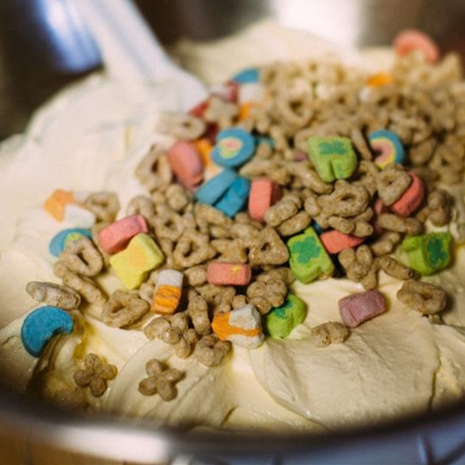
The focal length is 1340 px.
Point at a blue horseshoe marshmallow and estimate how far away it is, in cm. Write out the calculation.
Location: (44, 328)
Edges: (23, 343), (65, 311)
Apparent span = √((65 - 23)² + (343 - 311)²) = 53 px
Actual span ≈ 1.4 cm
Distance from the camera = focal length · actual span / apparent span = 1340 · 1.4 / 53 = 35.4 cm
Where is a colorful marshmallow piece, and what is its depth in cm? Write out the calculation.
Location: (309, 256)
Edges: (299, 233), (316, 277)
Apparent span = √((316 - 299)² + (277 - 233)²) = 47 px
Actual span ≈ 1.3 cm
Distance from the camera = focal length · actual span / apparent span = 1340 · 1.3 / 47 = 37.1 cm
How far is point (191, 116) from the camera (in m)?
0.403
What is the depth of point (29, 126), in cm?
43.9
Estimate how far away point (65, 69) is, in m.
0.447
